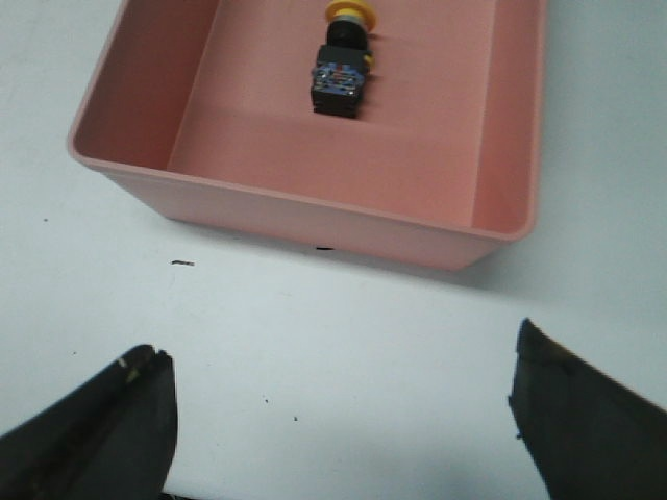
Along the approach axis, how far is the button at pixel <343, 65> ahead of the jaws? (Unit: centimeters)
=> ~28.2cm
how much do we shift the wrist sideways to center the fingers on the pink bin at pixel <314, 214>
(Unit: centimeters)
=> 1.3cm to the left
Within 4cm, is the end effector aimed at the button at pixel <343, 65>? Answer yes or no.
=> no
